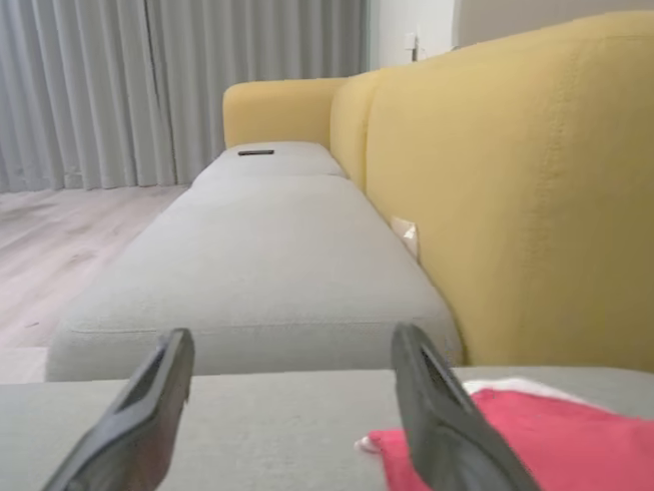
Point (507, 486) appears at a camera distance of 6.8 centimetres.
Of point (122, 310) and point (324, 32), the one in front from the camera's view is point (122, 310).
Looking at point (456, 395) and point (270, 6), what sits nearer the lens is point (456, 395).
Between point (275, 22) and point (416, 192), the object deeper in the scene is point (275, 22).
